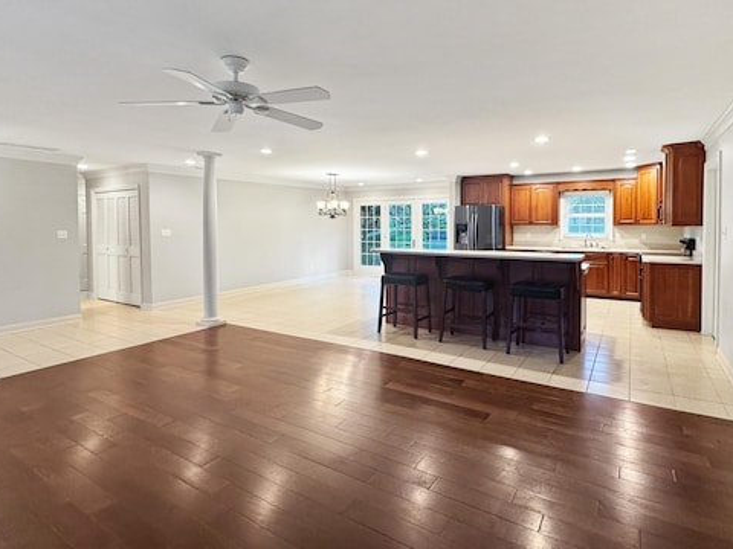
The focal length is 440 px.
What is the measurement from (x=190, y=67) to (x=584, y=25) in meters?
2.41

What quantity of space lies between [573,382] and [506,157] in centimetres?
389

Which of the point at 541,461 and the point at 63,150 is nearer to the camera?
the point at 541,461

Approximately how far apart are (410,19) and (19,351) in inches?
213

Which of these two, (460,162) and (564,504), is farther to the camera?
(460,162)

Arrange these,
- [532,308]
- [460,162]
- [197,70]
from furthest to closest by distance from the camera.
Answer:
[460,162] > [532,308] > [197,70]

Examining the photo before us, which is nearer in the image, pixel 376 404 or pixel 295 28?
pixel 295 28

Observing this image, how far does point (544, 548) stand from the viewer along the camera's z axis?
1837mm

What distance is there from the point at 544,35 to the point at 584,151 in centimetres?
414

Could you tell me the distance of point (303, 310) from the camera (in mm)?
7175

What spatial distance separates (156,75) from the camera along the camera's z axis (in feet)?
10.1

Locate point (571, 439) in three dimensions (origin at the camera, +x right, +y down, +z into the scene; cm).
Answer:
(130, 105, 277)

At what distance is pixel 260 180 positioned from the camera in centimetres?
917

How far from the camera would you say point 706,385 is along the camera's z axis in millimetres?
3653

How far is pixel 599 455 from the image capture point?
258 cm

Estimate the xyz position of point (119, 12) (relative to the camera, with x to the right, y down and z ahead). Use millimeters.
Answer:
(-1227, -1303, 2192)

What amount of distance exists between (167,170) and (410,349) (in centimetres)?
539

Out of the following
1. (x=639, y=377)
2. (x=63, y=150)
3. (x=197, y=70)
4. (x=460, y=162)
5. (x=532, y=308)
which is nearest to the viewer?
(x=197, y=70)

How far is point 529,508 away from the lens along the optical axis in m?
2.10

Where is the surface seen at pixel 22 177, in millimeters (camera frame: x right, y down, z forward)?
(-4616, -1299, 5914)

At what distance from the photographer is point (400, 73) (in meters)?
3.05

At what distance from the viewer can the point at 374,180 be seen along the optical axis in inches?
392

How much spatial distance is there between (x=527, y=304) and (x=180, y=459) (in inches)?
150
